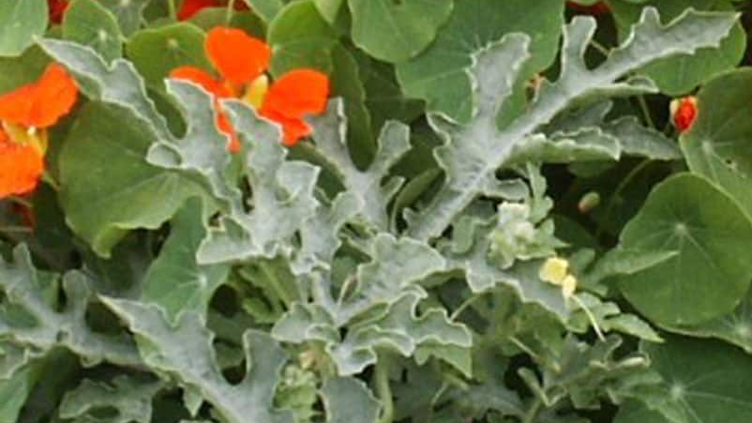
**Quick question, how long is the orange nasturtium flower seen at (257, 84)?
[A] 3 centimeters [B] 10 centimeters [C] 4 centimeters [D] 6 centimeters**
[D] 6 centimeters

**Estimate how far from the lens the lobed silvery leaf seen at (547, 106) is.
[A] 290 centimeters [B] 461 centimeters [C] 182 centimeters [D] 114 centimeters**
[D] 114 centimeters

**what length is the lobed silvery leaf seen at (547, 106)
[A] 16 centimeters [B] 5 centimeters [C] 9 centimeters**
[A] 16 centimeters

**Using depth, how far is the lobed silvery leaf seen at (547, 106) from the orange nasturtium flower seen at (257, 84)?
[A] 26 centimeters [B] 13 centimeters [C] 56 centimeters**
[B] 13 centimeters

